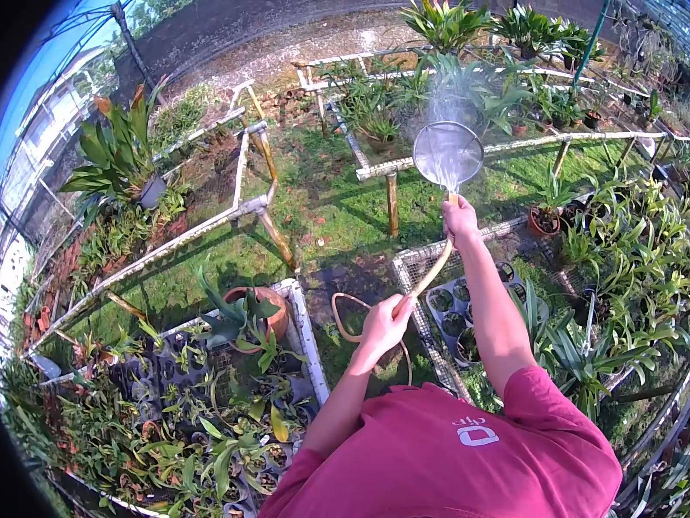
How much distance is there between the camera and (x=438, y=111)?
1.269 metres

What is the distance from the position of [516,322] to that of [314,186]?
6.469 ft

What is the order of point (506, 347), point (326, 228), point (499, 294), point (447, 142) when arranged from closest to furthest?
point (506, 347)
point (499, 294)
point (447, 142)
point (326, 228)

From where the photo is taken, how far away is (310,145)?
2351 mm

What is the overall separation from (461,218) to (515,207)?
1.665 metres

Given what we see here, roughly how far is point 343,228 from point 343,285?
430mm

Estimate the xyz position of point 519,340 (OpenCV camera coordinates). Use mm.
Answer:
(280, 133, 348)

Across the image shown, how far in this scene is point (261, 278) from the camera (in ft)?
5.814

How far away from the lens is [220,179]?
237.0 centimetres

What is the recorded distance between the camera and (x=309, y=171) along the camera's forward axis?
2.222 meters

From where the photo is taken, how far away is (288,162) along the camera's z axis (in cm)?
234.7

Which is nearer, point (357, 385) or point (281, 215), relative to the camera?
point (357, 385)

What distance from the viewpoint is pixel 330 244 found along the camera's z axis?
1.826 m

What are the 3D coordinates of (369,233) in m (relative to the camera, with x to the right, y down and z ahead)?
(0.171, -0.178, 1.854)

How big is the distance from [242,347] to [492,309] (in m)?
0.752

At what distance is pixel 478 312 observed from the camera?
1.398 feet

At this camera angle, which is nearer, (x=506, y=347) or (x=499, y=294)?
(x=506, y=347)

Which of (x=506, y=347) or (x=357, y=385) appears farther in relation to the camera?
(x=357, y=385)

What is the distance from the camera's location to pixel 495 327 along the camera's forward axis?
1.255 ft

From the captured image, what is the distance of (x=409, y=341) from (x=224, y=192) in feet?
6.863

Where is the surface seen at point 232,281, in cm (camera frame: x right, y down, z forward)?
(-84.0, 16.4, 184.8)

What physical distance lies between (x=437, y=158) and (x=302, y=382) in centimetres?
78.5

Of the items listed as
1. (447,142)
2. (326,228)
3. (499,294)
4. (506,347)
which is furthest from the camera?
(326,228)
